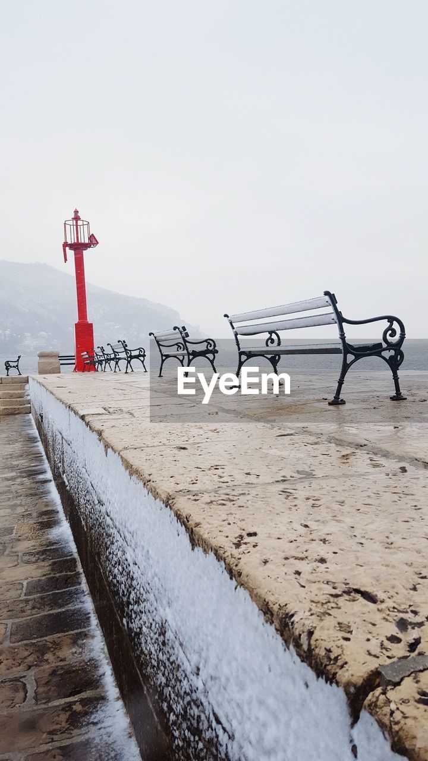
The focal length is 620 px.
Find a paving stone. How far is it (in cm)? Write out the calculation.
Location: (50, 624)
Opposite edges: (10, 633), (90, 616)
Span in the image = √((90 - 10)² + (633 - 616)²) = 82 px
Real span ≈ 44.7 cm
Depth = focal length × real span / span in the image = 620 × 44.7 / 82 = 338.0 cm
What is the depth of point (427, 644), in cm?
188.3
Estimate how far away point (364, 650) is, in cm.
186.9
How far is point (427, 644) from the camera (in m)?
1.881
